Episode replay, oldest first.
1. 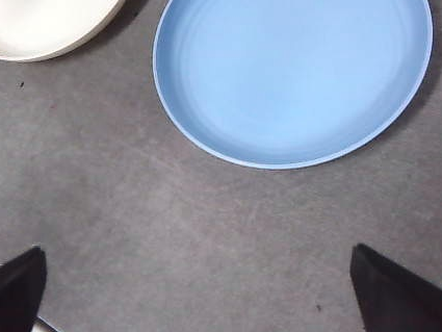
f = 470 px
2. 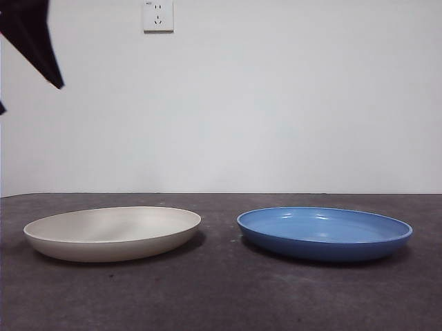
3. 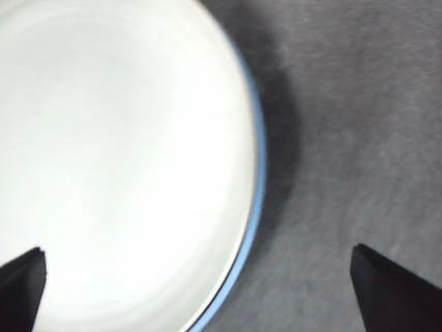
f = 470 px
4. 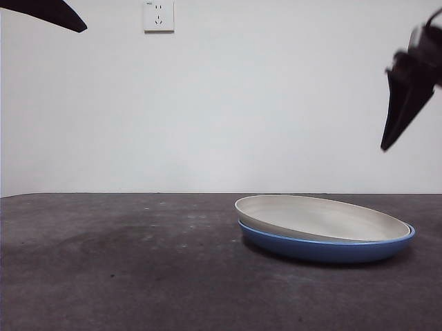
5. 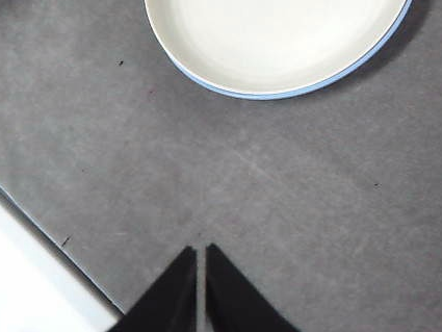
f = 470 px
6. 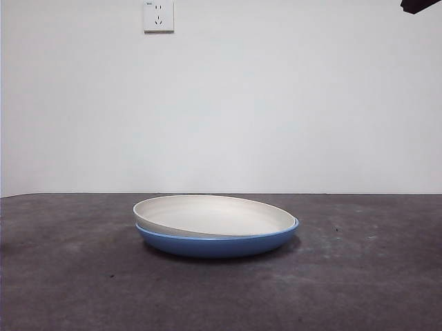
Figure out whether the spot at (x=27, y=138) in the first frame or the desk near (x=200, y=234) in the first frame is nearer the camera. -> The desk near (x=200, y=234) in the first frame.
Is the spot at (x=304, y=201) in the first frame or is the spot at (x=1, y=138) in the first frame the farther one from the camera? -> The spot at (x=1, y=138) in the first frame.
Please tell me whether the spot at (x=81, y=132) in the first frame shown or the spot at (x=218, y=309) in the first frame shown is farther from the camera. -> The spot at (x=81, y=132) in the first frame shown.
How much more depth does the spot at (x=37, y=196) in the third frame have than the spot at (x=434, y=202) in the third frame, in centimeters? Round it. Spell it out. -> Five centimetres.
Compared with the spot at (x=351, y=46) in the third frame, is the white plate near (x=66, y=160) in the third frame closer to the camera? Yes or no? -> No.
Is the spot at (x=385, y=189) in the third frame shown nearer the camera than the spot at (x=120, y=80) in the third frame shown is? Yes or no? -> Yes.
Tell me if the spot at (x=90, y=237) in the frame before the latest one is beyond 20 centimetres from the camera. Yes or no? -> Yes.
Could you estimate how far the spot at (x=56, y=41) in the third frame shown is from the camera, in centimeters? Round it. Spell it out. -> Twenty-six centimetres.
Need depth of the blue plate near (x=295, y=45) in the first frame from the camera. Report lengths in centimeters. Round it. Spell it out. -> Thirty-six centimetres.
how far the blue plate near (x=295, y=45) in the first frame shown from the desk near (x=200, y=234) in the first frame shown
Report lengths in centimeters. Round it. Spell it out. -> Sixteen centimetres.
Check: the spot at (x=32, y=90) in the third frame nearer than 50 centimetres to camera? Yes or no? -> Yes.
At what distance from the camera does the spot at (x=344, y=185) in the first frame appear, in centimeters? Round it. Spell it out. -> Thirty-three centimetres.
